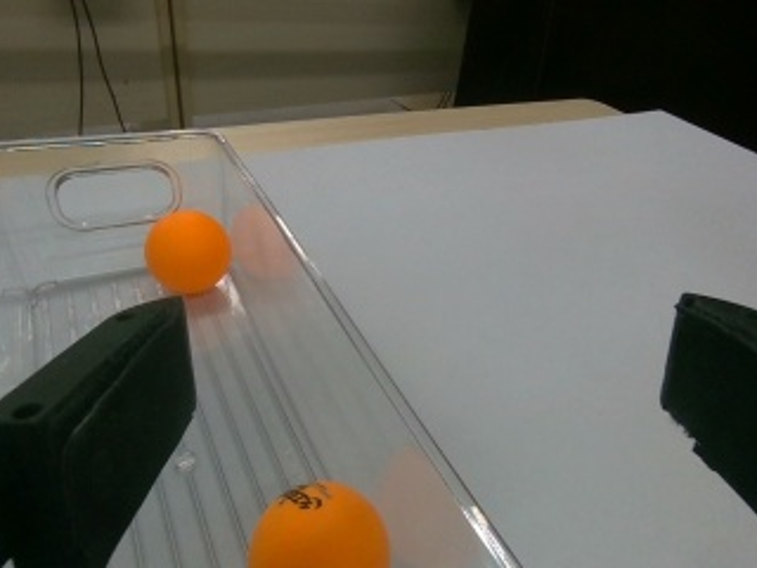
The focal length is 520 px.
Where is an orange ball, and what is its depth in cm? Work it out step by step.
Position in the image: (185, 240)
Edges: (145, 252), (230, 252)
Size in the image = 230 - 145 = 85 px
Real size ≈ 3.8 cm
Distance = focal length · real size / size in the image = 520 · 3.8 / 85 = 23.2 cm
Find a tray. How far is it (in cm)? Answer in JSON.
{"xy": [303, 420], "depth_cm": 21.4}
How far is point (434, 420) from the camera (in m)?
0.223
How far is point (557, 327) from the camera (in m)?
0.282
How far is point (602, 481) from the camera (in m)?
0.210
